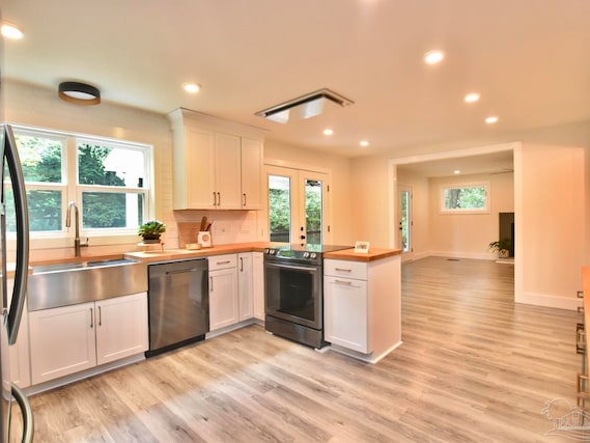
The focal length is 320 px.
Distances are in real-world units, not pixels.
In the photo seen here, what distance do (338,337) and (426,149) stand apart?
3.78m

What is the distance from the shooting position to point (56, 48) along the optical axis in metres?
2.09

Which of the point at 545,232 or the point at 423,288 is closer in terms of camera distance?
the point at 545,232

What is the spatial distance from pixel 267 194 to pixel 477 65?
3.00 meters

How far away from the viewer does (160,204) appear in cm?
350

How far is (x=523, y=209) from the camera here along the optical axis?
454 centimetres

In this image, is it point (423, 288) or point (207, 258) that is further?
point (423, 288)

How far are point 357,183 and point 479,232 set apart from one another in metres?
4.54

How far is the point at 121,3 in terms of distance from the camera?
169cm

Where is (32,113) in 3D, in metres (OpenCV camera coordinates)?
(-2.25, -0.92, 2.68)

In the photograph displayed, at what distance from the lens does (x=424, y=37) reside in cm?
212

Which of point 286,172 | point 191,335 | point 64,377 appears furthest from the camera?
point 286,172

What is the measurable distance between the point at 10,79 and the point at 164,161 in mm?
1405

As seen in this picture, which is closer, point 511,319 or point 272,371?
point 272,371

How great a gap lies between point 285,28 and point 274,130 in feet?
7.62

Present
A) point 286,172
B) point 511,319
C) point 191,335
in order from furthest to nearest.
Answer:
point 286,172, point 511,319, point 191,335

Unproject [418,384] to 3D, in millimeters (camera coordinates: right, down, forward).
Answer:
(895, 1186, 2389)

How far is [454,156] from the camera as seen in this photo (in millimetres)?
5142

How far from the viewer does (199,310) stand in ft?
10.4

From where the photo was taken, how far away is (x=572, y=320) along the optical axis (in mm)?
3773

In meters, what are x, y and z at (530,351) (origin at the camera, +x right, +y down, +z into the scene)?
(2.09, 1.16, 2.96)

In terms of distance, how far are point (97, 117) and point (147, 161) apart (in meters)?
0.62

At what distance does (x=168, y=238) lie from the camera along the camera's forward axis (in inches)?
141
